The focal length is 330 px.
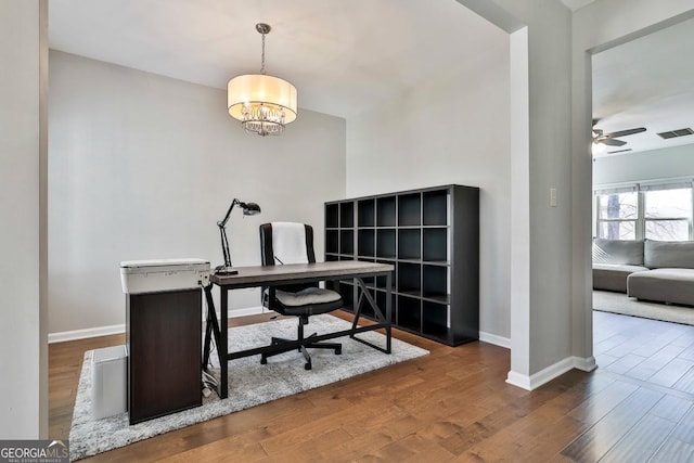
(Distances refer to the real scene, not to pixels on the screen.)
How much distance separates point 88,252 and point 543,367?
12.9ft

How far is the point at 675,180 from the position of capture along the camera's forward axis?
229 inches

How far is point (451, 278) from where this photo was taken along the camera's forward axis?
2.98 m

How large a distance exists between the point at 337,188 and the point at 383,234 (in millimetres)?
1082

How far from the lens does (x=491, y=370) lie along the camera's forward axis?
2418 millimetres

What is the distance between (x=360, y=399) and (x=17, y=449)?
154 centimetres

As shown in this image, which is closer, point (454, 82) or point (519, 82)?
point (519, 82)

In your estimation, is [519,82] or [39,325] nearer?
[39,325]

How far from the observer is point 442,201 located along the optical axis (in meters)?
3.41

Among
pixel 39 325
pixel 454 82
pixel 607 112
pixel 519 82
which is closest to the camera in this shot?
pixel 39 325

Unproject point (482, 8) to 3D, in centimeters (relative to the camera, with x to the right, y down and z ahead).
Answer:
(80, -132, 197)

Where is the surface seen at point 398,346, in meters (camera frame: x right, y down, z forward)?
(0.45, 1.00, 2.90)

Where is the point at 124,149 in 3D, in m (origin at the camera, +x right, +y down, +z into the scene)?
(-2.22, -0.82, 3.32)

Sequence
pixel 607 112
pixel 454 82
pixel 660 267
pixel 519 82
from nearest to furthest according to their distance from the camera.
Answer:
pixel 519 82
pixel 454 82
pixel 607 112
pixel 660 267

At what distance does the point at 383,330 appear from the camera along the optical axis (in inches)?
134

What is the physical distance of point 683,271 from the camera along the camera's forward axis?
475cm

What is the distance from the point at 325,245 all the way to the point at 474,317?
2.27 metres

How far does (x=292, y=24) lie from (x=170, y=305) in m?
2.24

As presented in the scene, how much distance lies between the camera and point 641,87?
3.66m

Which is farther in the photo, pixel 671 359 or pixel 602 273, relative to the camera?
pixel 602 273

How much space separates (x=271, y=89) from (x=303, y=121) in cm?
197

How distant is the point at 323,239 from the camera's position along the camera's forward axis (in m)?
4.71

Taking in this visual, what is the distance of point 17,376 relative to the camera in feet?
2.66
